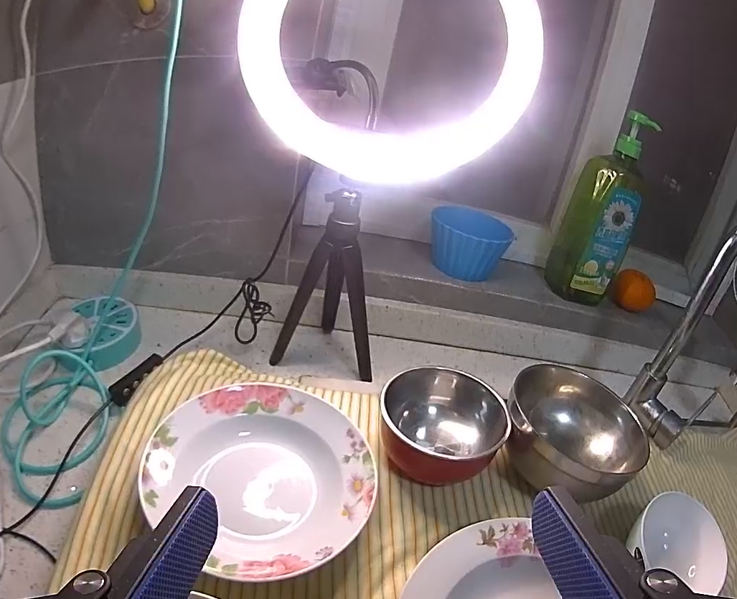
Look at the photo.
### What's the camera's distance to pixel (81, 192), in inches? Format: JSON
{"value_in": 18.5}

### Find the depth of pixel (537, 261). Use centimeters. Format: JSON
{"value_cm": 64.8}

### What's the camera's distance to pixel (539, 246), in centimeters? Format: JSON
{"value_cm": 64.3}

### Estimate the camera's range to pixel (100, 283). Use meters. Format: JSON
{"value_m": 0.519}

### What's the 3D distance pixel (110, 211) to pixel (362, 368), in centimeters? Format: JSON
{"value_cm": 37.5}

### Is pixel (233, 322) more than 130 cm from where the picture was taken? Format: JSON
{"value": false}

